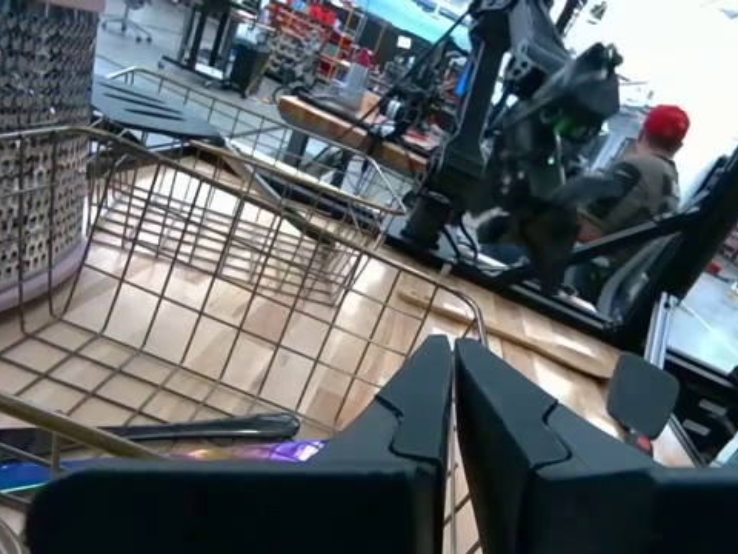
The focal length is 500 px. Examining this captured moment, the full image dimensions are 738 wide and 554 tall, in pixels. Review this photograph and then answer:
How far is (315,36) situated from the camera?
11.376ft

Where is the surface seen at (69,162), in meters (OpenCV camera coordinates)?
(-0.200, -0.077, 0.350)

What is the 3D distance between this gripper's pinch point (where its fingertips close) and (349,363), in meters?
0.34

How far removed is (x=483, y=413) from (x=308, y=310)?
42.7cm

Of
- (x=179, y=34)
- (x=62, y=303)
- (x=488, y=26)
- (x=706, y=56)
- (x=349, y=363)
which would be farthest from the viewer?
(x=179, y=34)

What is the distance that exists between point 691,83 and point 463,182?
3.58 meters

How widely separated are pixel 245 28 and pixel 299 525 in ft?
13.58

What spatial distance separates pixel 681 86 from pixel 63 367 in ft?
13.53

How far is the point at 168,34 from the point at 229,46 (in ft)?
1.81

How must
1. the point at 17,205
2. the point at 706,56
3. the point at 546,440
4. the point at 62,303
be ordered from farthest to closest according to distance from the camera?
the point at 706,56
the point at 62,303
the point at 17,205
the point at 546,440

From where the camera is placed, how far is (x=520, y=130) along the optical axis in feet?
1.65

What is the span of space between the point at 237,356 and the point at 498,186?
331 mm

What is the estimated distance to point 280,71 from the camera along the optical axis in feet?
11.91

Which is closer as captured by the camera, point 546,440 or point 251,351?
point 546,440

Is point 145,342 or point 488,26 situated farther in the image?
point 488,26

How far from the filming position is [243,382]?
0.38m

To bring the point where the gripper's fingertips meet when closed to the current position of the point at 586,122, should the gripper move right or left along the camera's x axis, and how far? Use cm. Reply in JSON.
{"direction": "right", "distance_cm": 19.3}

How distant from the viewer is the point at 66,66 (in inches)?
12.48

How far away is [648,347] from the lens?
0.70m

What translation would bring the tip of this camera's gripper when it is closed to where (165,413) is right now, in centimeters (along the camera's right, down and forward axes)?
(-14.7, 6.7, 21.7)

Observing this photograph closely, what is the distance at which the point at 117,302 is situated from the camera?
1.307 feet

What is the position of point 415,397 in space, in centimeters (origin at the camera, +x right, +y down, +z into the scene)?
(0.7, 1.8, 7.6)

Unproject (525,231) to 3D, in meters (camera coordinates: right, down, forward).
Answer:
(0.172, -0.050, 0.537)

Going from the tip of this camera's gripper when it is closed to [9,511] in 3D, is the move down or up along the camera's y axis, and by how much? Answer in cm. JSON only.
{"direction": "down", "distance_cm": 8.3}

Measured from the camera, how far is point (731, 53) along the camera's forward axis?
316.8cm

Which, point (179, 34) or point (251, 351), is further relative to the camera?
point (179, 34)

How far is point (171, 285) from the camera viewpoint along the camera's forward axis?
447 millimetres
